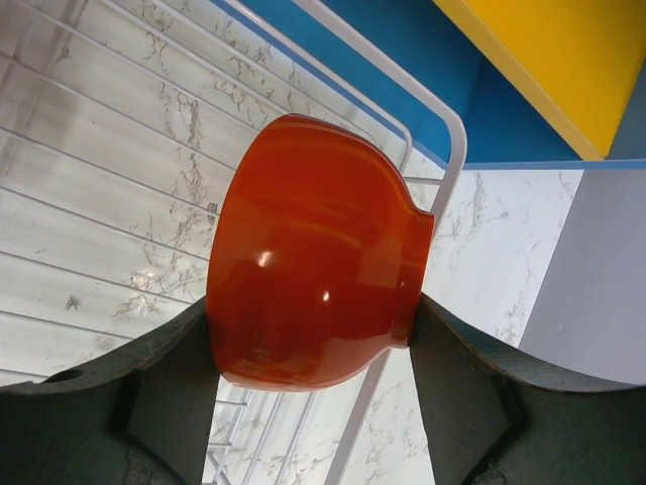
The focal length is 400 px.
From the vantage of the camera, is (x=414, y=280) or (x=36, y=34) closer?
(x=414, y=280)

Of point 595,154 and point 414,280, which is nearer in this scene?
point 414,280

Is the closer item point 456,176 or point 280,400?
point 456,176

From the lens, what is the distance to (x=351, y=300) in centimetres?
11.5

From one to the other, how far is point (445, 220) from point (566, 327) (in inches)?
10.48

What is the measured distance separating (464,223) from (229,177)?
0.24m

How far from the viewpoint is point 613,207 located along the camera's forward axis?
0.51 m

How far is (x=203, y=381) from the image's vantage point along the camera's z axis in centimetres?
11.3

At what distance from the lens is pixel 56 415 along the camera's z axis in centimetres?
5.2

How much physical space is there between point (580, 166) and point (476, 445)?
0.809 feet

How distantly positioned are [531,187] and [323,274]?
0.41m

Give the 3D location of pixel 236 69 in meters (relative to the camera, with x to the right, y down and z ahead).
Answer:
(-0.057, -0.117, 0.265)

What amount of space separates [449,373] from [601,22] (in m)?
0.23

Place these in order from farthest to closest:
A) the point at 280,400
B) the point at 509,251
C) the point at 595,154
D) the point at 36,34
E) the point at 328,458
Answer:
the point at 509,251
the point at 328,458
the point at 280,400
the point at 595,154
the point at 36,34

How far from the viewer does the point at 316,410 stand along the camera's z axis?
1.121 feet

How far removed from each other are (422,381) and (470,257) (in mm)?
312

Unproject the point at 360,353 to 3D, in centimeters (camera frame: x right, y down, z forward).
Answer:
(1.2, 3.4, 12.2)

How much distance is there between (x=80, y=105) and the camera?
224mm

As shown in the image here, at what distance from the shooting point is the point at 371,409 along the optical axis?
373 millimetres

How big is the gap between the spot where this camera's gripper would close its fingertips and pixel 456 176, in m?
0.12

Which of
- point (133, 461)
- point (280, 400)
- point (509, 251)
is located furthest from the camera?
point (509, 251)

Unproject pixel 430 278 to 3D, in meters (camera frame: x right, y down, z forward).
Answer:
(0.106, 0.034, 0.384)

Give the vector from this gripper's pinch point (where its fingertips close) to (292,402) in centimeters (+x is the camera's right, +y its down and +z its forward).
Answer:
(-2.2, 11.2, 17.9)

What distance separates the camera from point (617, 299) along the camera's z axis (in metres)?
0.47

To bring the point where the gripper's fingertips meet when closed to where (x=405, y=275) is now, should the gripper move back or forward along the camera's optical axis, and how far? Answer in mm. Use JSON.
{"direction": "back", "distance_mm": 24}

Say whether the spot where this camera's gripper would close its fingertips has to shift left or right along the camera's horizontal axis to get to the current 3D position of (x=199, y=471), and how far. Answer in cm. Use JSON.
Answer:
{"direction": "left", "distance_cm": 3.3}

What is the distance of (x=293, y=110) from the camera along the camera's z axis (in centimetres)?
28.8
